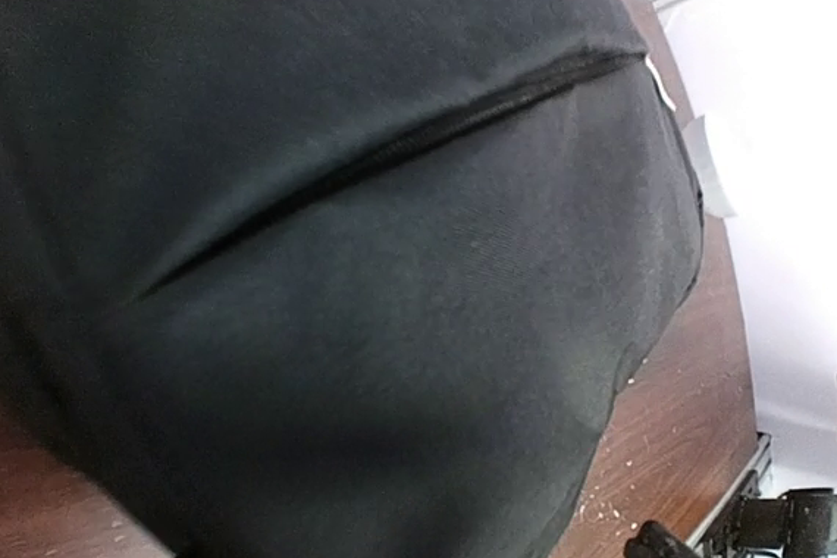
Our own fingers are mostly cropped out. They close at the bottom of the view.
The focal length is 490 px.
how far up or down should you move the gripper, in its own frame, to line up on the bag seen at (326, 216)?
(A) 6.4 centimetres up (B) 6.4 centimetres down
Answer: (A) 6.4 centimetres up
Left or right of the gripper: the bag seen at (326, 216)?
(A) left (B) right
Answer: (A) left
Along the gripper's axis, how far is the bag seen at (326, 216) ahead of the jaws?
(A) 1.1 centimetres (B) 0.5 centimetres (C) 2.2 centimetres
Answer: (C) 2.2 centimetres
